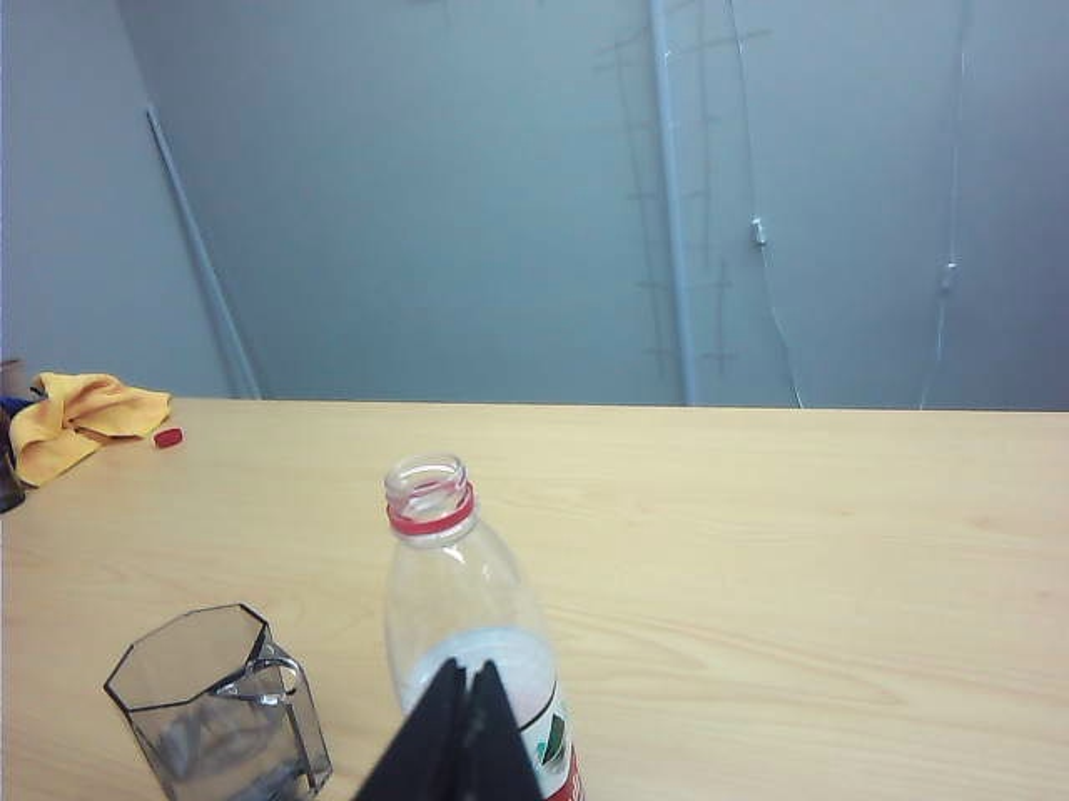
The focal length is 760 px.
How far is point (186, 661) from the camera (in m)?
0.427
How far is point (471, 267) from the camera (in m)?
2.167
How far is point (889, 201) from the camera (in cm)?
167.9
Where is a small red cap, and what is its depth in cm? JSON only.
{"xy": [164, 438], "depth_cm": 96.2}
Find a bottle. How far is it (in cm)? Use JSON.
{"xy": [461, 604], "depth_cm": 27.2}
